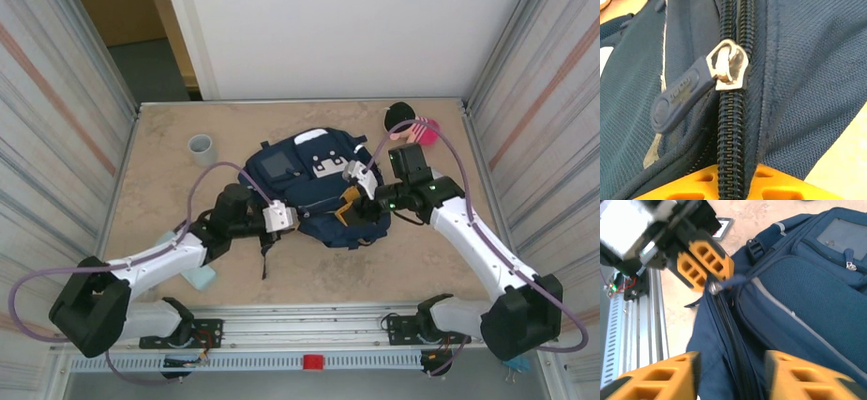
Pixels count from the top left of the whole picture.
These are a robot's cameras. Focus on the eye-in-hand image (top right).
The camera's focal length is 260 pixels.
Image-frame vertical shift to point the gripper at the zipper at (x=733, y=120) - up
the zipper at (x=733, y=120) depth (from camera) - 7.4 cm
